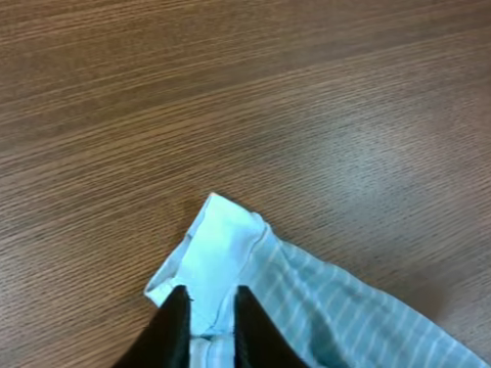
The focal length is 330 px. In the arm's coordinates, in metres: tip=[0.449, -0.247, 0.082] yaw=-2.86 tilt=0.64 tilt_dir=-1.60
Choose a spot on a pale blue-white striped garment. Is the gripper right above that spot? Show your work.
Pale blue-white striped garment: at (348, 326)
Going straight down, the gripper lands at: (177, 269)
Error right in the image ~ 0.103 m
Error up in the image ~ -0.035 m
Image right, in the arm's axes = (cos(yaw), sin(yaw)) = (cos(-2.86), sin(-2.86)) = (-0.961, -0.278)
Image up, in the arm's axes = (-sin(yaw), cos(yaw)) = (0.278, -0.961)
Move = error right * image right + error up * image up = 0.103 * (-0.961, -0.278) + (-0.035) * (0.278, -0.961) = (-0.109, 0.005) m
New position = tip + move = (0.449, -0.247) + (-0.109, 0.005) = (0.340, -0.242) m
Length of the move = sqrt((-0.109)**2 + 0.005**2) = 0.109 m
Lined up (within 0.02 m)? 0.109 >= 0.02, so no
